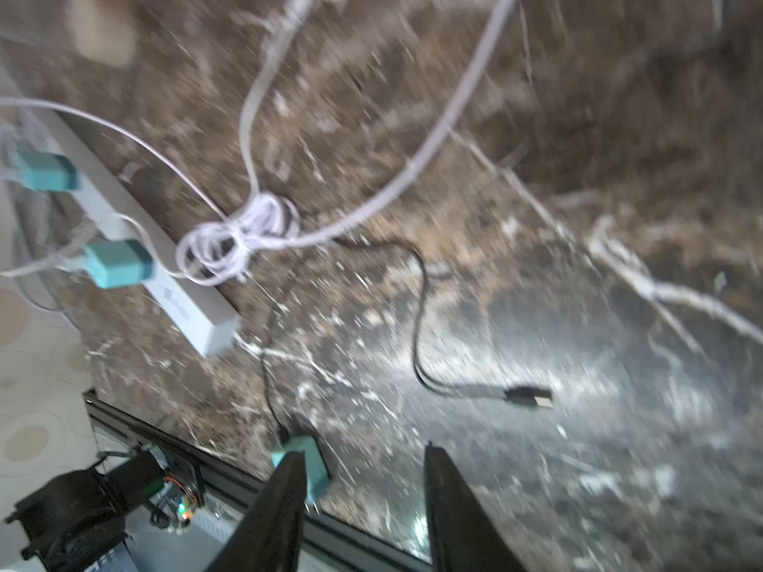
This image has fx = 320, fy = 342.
> How far back from the lens is the white power strip in m? Digits only.
0.304
> Is the white power strip on the gripper's right or left side?
left
